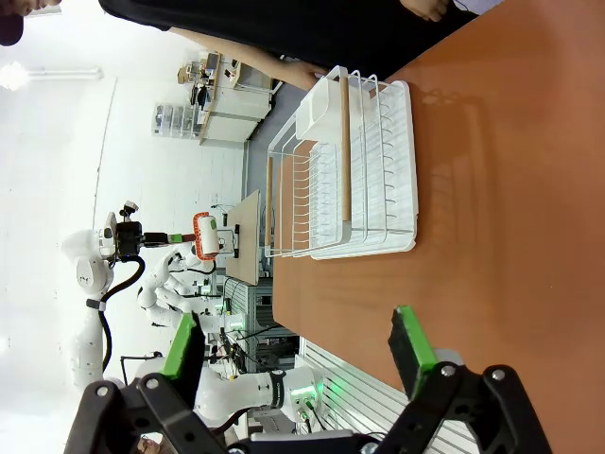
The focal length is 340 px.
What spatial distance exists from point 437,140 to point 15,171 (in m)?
3.768

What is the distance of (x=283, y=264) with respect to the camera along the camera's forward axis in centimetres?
121.7

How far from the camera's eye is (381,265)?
0.656 metres

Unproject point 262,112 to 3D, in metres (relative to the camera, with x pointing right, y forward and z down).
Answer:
(-0.409, 3.275, -1.219)

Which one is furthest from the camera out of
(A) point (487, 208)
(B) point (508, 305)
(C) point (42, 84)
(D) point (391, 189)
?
(C) point (42, 84)

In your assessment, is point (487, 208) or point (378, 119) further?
point (378, 119)

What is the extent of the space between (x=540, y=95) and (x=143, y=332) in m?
3.510

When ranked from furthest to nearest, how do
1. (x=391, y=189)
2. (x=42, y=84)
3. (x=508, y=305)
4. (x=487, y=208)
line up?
(x=42, y=84), (x=391, y=189), (x=487, y=208), (x=508, y=305)

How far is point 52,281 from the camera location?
266.7 centimetres

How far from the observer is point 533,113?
344 millimetres

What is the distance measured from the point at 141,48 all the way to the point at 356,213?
3.275 meters

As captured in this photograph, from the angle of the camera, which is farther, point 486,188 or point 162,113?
point 162,113

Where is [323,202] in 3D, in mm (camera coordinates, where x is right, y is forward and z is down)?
(56, 934, -84)

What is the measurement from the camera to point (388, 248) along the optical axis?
62.2cm

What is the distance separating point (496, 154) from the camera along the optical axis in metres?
0.405

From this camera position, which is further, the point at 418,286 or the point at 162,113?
the point at 162,113

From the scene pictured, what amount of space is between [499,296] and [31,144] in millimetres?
3912

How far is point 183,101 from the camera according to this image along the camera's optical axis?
337.8cm

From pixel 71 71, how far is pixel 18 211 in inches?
62.50

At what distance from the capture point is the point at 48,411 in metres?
2.463

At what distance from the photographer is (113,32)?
8.397ft

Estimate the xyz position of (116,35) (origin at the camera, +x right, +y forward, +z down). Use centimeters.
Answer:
(-182.3, 259.9, -193.8)

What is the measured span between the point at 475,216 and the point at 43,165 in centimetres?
369.5
